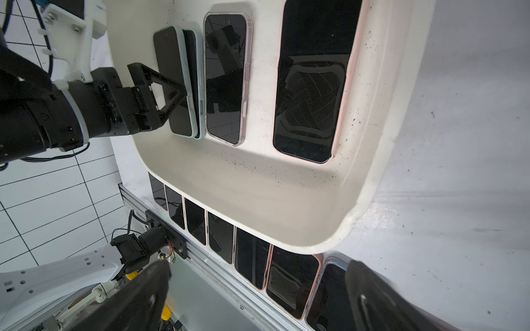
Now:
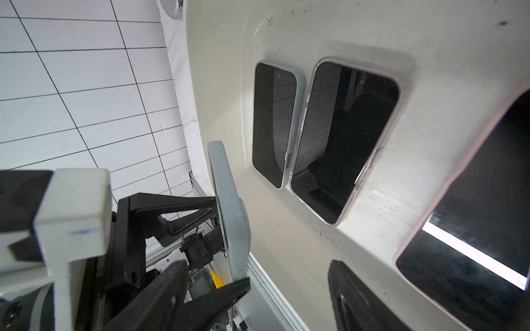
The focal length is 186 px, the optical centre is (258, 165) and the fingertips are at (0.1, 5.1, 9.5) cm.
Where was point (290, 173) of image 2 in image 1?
[205, 119]
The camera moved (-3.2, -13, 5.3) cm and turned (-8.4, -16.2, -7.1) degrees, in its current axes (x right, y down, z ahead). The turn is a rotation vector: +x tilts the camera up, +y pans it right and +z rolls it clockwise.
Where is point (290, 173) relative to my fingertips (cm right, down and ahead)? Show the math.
Same point in image 1: (205, 119)
Lens distortion: small
With the camera's turn undone = (205, 119) rotated by (8.4, 16.2, 7.1) degrees = (265, 88)
Parallax in y = 88 - 173 = -85 px
Pixels from centre = 88 - 165 = -77 px
Depth = (focal length * move down - pixels from centre * move ahead) / parallax = (186 * (-13) - (-77) * 5.3) / (-85) = (-2418 - (-408.1)) / (-85) = -2009.9 / (-85) = 23.6 cm
Right of the camera = (x - centre x) * depth / focal length = (290 - 258) * 23.6 / 186 = 4.1 cm
Down from the camera = (y - centre y) * depth / focal length = (173 - 165) * 23.6 / 186 = 1.0 cm
Offset = (right, down, depth) - fingertips = (4.1, 1.0, 23.6) - (0.1, 5.1, 9.5) = (4.0, -4.1, 14.1) cm
Would closing now pinch that exact spot? no
